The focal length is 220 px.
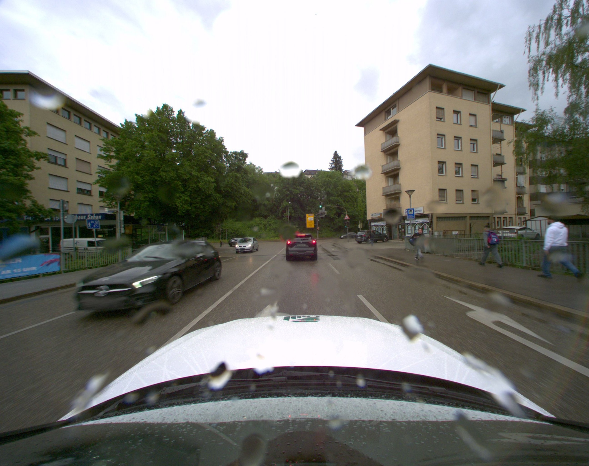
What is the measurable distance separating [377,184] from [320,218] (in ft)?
103

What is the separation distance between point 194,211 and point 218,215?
4456 mm

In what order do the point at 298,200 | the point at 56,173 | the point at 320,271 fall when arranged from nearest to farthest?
1. the point at 320,271
2. the point at 56,173
3. the point at 298,200

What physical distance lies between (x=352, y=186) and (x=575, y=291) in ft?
219

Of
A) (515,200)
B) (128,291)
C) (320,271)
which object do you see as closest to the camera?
(128,291)

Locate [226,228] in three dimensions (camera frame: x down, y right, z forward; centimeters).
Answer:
(-76, -1876, 5751)

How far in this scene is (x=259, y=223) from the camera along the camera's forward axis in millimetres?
61758

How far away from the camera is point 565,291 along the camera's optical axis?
4.93 meters

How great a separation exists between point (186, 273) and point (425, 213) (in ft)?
80.4

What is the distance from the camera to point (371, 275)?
25.9 feet

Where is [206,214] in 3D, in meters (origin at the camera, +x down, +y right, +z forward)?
(-1.78, -9.66, 23.14)

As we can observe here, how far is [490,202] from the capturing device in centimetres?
2555

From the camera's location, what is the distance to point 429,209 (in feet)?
75.9

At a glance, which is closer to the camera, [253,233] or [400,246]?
[400,246]

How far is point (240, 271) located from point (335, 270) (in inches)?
155

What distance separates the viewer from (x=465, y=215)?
24224 millimetres

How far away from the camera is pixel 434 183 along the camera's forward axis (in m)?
22.8

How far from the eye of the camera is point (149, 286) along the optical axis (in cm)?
486

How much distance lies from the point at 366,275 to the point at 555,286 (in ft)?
15.3

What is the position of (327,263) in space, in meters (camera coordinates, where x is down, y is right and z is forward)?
(1.58, 1.46, 11.04)

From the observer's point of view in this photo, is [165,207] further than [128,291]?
Yes

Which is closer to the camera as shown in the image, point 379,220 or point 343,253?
point 343,253

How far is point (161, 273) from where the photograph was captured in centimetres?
501
